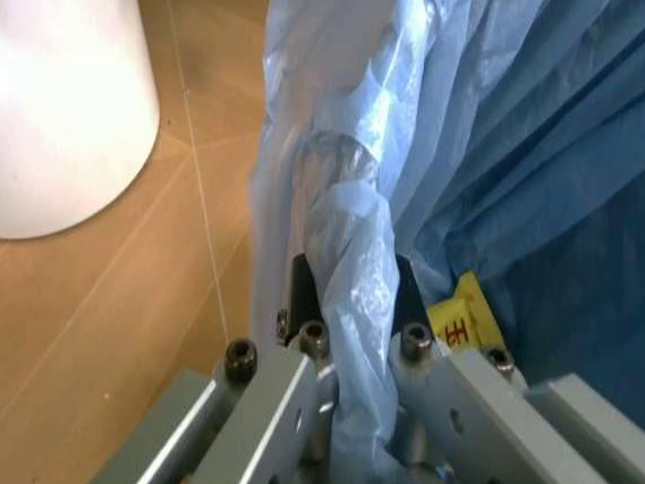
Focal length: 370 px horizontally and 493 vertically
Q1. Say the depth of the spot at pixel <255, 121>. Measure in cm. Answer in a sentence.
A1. In this image, the depth of the spot at pixel <255, 121> is roughly 67.4 centimetres.

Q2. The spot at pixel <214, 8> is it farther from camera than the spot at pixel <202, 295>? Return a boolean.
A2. True

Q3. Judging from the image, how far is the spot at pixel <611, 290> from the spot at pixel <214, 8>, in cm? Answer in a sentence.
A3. A string stretched from the spot at pixel <611, 290> to the spot at pixel <214, 8> would measure 81.7 centimetres.

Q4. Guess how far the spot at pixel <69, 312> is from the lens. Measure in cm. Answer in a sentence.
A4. The camera depth at the spot at pixel <69, 312> is 49.0 centimetres.

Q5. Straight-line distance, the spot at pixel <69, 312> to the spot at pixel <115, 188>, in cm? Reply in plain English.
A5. Straight-line distance, the spot at pixel <69, 312> to the spot at pixel <115, 188>: 15.0 centimetres.

